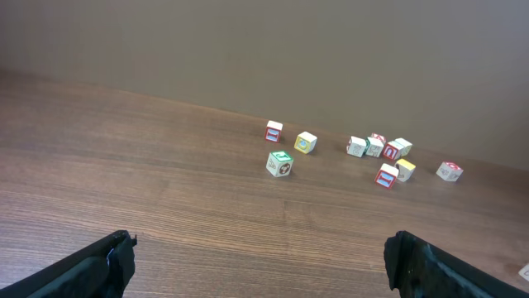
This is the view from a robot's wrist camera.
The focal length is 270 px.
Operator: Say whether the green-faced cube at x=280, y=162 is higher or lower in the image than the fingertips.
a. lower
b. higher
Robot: b. higher
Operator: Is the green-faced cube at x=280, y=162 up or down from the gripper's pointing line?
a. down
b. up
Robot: a. down
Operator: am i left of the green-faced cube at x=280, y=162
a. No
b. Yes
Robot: b. Yes
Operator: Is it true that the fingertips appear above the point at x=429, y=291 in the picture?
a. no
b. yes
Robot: b. yes
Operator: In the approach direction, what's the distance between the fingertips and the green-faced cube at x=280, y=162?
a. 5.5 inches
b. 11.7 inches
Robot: b. 11.7 inches
